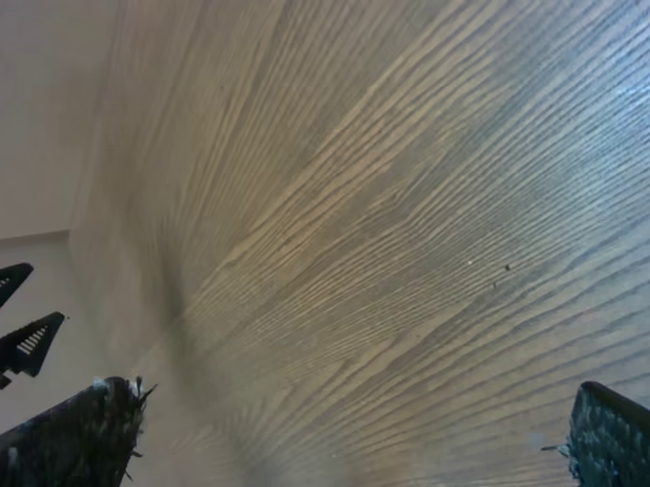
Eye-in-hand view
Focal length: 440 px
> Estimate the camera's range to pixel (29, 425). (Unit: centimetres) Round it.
Around 7cm.
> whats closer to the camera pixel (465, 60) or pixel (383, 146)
Should be pixel (465, 60).
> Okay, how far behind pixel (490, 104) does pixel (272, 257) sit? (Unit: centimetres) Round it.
by 20cm
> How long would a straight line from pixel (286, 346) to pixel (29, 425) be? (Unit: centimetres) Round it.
roughly 40cm
